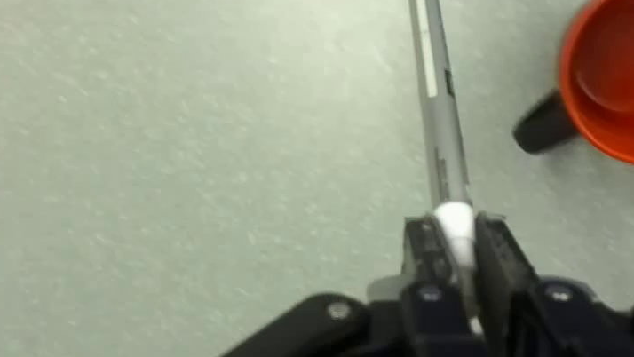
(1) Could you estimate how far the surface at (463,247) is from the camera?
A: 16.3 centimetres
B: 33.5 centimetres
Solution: A
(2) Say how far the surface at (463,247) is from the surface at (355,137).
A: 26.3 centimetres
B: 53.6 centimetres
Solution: A
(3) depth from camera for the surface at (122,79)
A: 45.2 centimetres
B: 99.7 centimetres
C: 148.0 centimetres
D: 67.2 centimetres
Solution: A
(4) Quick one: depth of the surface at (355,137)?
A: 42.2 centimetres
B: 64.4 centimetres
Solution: A
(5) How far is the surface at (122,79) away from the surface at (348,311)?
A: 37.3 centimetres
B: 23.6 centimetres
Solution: A
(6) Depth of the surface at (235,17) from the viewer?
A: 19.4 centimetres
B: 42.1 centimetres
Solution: B
